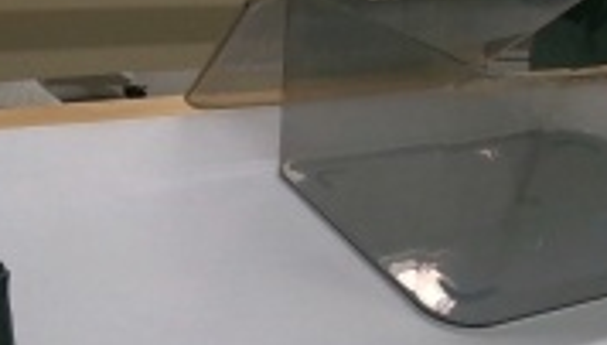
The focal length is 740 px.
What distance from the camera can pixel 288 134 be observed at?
1.230 feet

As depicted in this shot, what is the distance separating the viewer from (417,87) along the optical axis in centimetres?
26.7

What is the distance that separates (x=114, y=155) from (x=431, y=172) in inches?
7.91

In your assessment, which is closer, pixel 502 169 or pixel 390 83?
pixel 502 169

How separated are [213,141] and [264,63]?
55mm

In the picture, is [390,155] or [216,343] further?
[390,155]

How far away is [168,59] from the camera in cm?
157.0

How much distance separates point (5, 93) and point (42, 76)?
1.059 feet

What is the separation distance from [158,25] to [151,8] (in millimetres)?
39

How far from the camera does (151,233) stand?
1.060 feet

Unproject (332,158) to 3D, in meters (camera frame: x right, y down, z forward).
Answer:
(0.013, -0.006, 0.334)

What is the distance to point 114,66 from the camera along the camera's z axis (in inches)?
59.97

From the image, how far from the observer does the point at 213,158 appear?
40.6 cm

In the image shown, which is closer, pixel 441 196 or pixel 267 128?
pixel 441 196

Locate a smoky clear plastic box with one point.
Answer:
(557, 152)

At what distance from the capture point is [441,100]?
25.5cm

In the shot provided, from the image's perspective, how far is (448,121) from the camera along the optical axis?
253mm

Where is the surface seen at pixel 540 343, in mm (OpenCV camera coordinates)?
(88, 63, 272)
